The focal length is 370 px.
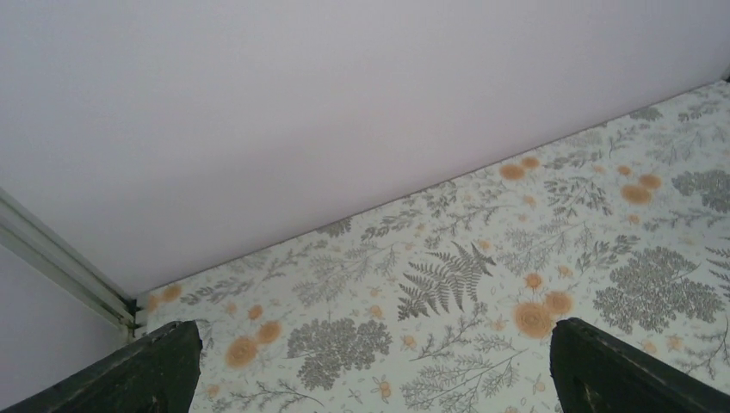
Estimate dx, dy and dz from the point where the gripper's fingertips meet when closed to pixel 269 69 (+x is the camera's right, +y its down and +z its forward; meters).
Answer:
(-0.109, -0.186, 0.318)

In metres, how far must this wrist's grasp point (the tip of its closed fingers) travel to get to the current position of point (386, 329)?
0.391

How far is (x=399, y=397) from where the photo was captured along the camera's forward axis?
1.343 ft

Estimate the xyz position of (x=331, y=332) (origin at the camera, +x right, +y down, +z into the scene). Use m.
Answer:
(-0.044, 0.161, 0.472)

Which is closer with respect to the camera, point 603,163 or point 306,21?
point 306,21

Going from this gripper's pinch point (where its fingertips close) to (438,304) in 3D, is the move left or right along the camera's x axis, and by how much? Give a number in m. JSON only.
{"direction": "right", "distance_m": 0.091}

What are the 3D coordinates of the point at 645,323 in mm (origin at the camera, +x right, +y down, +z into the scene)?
(324, 138, 429)

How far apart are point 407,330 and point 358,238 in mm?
164

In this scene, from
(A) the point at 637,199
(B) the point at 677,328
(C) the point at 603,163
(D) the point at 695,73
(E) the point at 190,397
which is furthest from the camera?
(D) the point at 695,73

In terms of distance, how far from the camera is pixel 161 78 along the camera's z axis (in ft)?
1.248

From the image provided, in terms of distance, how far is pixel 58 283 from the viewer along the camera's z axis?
1.506 ft

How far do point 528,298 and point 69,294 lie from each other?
0.586 meters

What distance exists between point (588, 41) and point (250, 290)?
61.7 cm

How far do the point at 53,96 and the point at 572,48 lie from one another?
651 millimetres

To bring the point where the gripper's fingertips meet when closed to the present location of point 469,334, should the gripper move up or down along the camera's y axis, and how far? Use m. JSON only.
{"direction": "down", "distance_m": 0.121}

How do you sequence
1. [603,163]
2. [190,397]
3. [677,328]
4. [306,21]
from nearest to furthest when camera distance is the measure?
[190,397] → [306,21] → [677,328] → [603,163]

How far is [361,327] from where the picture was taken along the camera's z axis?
0.472m

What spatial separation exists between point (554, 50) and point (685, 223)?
30.4cm

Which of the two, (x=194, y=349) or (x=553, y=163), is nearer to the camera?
(x=194, y=349)

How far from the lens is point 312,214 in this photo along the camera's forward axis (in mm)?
585

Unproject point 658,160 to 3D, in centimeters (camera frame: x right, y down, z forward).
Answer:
(47.5, -7.3, 60.1)

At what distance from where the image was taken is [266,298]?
519 millimetres

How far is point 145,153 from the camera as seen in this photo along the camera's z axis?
1.400ft

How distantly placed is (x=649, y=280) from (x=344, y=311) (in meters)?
0.388

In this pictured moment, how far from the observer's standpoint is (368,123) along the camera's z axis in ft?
1.668

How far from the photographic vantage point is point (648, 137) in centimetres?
64.1

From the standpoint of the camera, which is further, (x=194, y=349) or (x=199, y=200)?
(x=199, y=200)
